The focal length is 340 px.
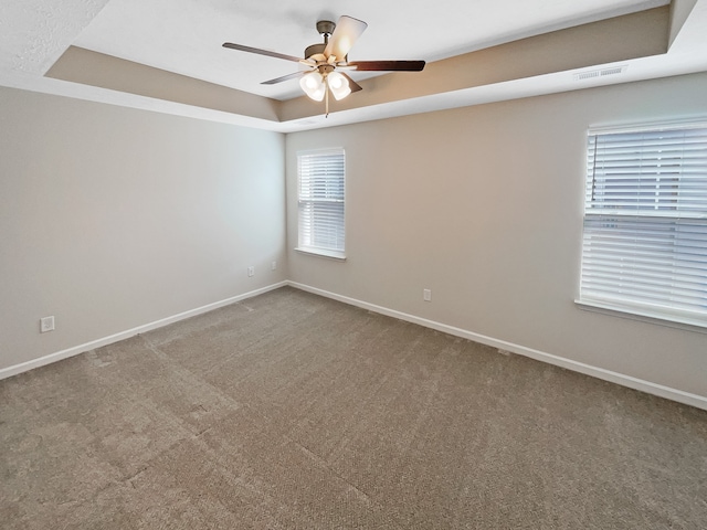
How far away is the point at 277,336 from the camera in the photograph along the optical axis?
3.53 metres

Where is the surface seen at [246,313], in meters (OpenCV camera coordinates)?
(-1.32, 0.60, 4.17)

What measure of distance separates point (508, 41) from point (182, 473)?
350 cm

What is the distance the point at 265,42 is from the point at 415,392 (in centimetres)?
285

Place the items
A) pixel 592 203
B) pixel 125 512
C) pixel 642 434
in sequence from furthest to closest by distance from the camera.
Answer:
pixel 592 203 > pixel 642 434 > pixel 125 512

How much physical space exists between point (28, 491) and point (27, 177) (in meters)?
2.36

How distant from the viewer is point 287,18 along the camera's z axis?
2.14 metres

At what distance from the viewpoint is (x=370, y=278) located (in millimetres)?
4219

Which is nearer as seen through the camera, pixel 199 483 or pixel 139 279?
pixel 199 483

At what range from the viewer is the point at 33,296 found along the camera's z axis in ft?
9.37

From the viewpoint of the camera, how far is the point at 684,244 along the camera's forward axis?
2.40 metres

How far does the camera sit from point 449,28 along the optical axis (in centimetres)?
227

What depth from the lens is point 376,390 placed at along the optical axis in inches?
102

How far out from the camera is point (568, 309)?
9.45 feet

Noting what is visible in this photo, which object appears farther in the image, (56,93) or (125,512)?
(56,93)

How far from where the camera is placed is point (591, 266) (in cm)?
277

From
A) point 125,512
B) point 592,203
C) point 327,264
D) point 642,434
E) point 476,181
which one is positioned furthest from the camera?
point 327,264

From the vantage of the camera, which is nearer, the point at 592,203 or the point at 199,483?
the point at 199,483

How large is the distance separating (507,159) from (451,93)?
2.57 ft

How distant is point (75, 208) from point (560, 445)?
13.8 ft

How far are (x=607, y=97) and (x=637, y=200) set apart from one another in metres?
0.81

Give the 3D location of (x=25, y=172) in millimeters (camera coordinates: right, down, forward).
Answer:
(-2662, -750, 2732)

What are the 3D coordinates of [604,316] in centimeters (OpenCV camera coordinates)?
(202, 41, 271)
